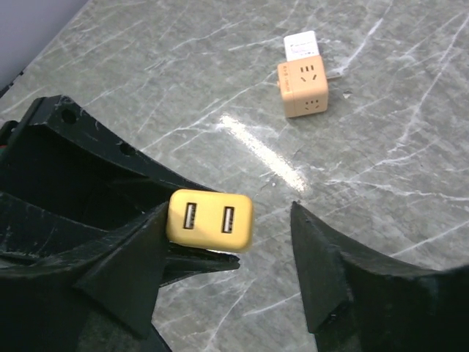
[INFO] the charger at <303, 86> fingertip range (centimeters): 25
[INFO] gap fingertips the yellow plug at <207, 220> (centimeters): 2
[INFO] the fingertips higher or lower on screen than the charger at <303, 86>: lower
